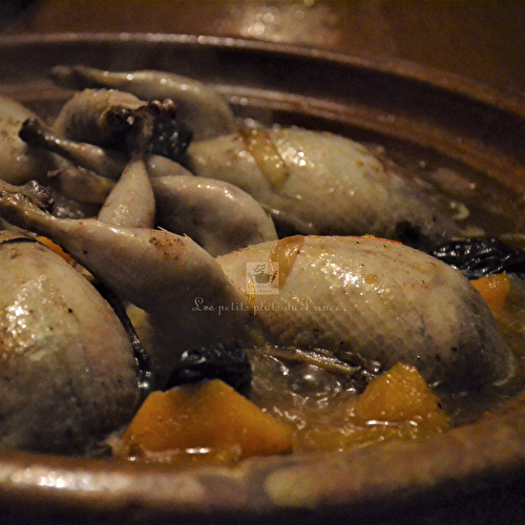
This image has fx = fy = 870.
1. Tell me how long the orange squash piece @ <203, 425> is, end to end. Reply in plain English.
close to 4.1 centimeters
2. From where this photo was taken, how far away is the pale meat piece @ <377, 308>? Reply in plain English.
Somewhere near 24.2 centimeters.
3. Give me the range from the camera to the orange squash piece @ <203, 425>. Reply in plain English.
Looks like 21.7 centimeters.
